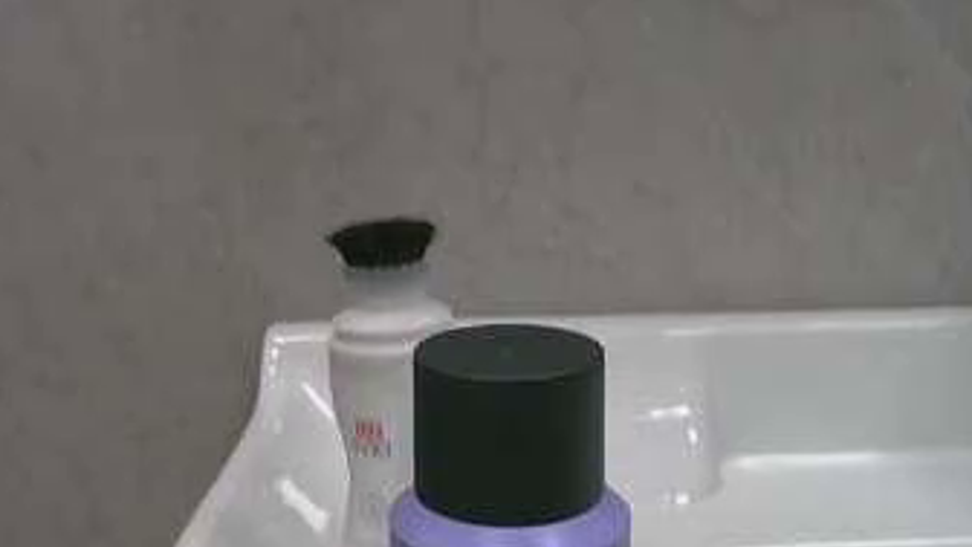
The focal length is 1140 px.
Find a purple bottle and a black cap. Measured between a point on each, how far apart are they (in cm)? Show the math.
Purple bottle: pixel (510, 536), depth ≈ 18.9 cm
Black cap: pixel (510, 395), depth ≈ 18.5 cm
Gap in the image plane ≈ 2.4 cm
Depth gap = 18.9 - 18.5 = 0.4 cm
Distance = √(gap in the image plane² + depth gap²) = √(2.4² + 0.4²) = 2.4 cm
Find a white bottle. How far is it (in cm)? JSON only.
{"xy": [386, 314], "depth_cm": 33.1}
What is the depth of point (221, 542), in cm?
38.6
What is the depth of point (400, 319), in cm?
33.1
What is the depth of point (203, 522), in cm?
39.5
